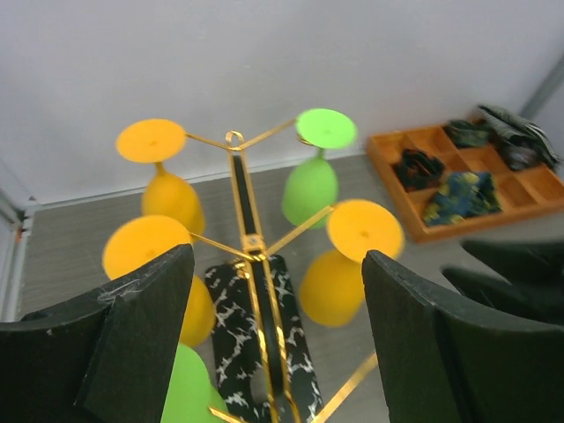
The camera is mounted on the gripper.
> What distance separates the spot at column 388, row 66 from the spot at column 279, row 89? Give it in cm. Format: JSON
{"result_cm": 21.3}
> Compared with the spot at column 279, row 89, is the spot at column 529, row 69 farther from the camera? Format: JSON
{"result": true}
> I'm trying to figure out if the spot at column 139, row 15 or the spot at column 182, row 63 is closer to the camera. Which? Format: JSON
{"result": "spot at column 139, row 15"}
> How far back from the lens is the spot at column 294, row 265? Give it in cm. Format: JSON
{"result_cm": 62.3}
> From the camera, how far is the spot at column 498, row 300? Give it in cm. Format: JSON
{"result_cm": 32.1}
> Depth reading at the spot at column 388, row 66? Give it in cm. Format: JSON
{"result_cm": 65.0}
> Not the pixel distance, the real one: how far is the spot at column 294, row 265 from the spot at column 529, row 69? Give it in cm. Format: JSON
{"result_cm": 68.2}
